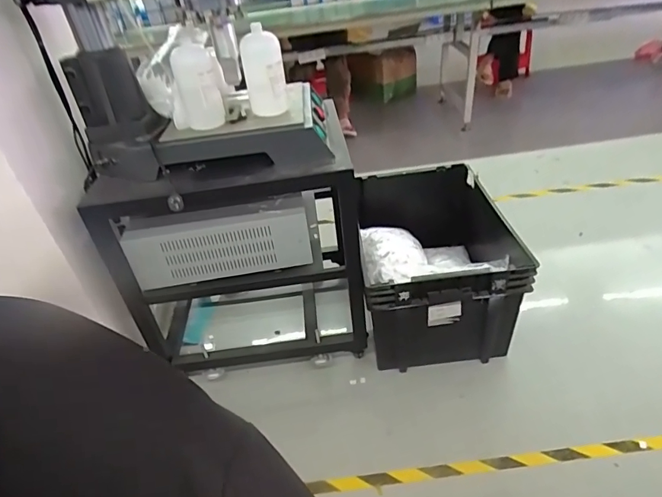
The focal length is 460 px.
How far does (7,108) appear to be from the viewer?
1032 millimetres

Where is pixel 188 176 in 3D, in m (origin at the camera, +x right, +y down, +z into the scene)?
(-0.351, -0.171, 1.160)

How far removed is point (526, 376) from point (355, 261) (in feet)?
2.112

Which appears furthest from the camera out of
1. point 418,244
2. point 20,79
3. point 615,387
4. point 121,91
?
point 418,244

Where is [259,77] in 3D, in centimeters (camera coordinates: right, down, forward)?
(-16.7, -39.0, 112.5)

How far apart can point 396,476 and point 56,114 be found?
120.3 cm

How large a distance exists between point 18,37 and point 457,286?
3.819 feet

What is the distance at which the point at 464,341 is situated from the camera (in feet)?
4.468

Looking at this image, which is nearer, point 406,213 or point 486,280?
point 486,280

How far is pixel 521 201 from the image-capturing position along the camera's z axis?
90.30 inches

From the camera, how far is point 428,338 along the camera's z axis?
1.354 meters

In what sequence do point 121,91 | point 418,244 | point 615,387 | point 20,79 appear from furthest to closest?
point 418,244, point 615,387, point 121,91, point 20,79

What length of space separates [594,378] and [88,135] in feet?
5.113

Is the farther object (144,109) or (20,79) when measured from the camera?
(144,109)

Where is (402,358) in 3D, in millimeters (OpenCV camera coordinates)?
(221, 345, 1391)

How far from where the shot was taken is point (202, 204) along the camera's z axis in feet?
3.763

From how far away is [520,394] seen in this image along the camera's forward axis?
4.238 ft

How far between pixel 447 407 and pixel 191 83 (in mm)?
1081

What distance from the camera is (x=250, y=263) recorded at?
125.4 cm

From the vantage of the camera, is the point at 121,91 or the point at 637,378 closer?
the point at 121,91

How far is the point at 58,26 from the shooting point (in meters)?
1.122

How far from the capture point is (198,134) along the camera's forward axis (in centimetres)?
114.2

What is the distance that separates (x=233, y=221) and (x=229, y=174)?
0.428 ft
